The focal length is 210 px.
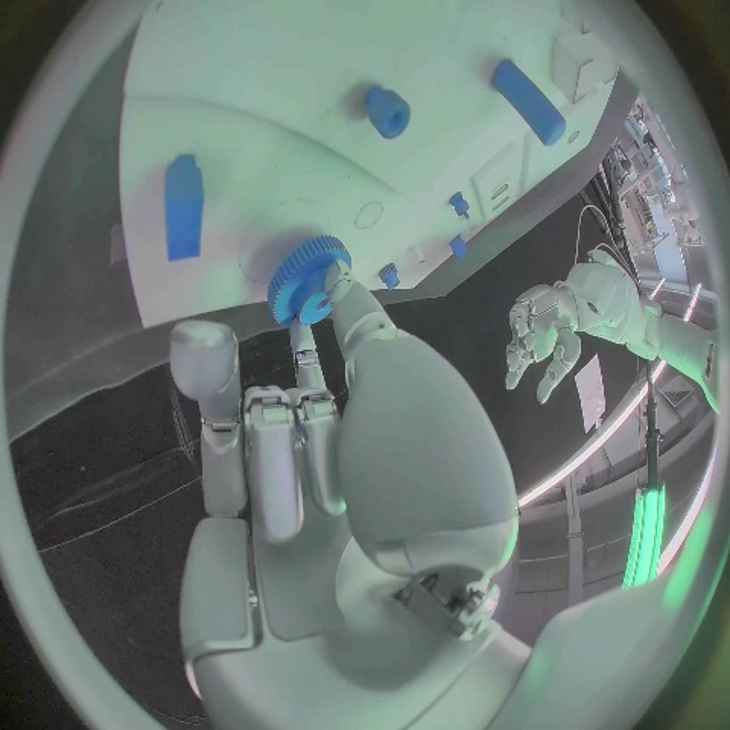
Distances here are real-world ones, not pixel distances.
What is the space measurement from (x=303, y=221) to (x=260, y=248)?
2.9 cm

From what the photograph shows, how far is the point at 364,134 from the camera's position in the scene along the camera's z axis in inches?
2.76

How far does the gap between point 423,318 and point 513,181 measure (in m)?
0.82

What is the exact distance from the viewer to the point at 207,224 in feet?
0.24

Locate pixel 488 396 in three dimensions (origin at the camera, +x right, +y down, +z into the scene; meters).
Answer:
(0.655, 0.131, 0.898)

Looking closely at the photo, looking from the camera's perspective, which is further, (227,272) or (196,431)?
(196,431)

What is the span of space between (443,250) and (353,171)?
239 millimetres

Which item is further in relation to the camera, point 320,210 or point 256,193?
point 320,210

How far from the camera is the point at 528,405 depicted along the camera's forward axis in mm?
829

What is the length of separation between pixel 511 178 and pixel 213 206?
0.28m

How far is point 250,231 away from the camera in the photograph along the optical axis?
0.09 metres

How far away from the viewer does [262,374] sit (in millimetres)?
658

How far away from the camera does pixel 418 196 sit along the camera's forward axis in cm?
13.4

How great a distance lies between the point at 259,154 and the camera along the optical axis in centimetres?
6.1

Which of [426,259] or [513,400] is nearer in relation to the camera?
[426,259]

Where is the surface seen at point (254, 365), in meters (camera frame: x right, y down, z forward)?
(-0.351, 0.006, 0.652)

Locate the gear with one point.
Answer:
(309, 282)

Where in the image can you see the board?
(304, 78)

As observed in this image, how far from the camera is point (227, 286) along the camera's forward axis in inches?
4.68
